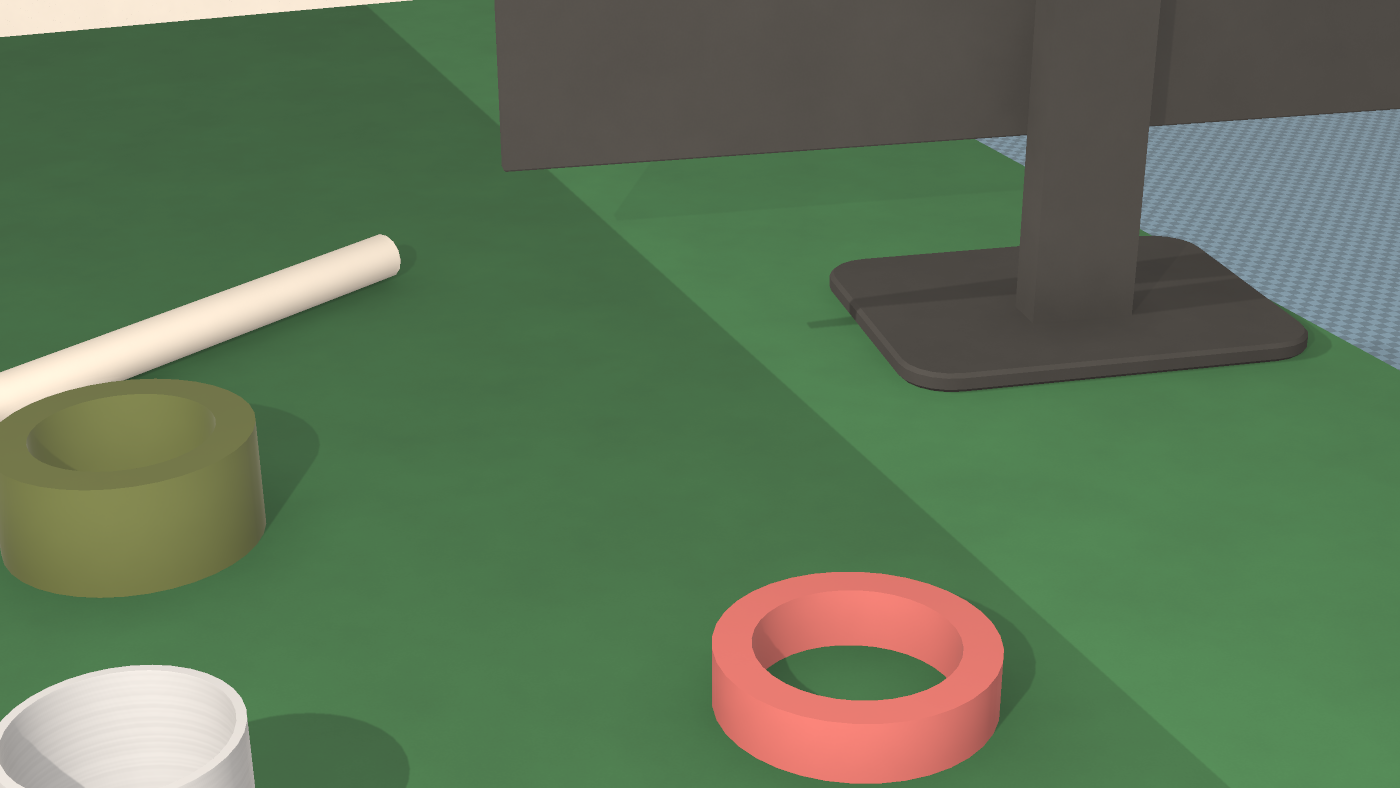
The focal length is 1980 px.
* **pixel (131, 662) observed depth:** 29.5 inches
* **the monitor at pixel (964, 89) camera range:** 39.3 inches
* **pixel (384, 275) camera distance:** 43.5 inches
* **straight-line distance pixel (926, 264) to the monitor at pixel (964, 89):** 5.5 inches
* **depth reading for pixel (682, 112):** 38.1 inches
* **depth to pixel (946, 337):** 39.9 inches
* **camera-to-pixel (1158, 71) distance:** 40.0 inches
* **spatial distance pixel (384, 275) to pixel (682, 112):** 8.9 inches
